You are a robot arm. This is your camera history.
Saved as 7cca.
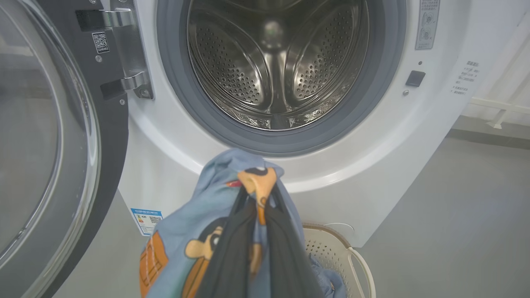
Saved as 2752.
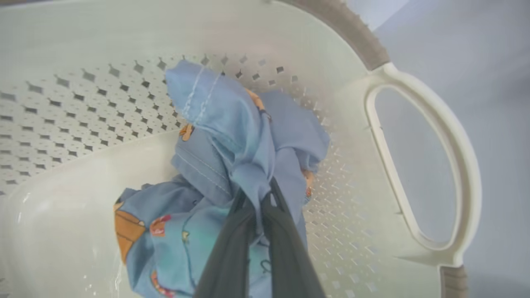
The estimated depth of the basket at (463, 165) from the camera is 0.096 m.
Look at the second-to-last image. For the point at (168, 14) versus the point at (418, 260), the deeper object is the point at (418, 260).
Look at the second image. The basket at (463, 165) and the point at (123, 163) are 0.251 m apart.
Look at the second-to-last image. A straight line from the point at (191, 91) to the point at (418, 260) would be 0.688 m long.
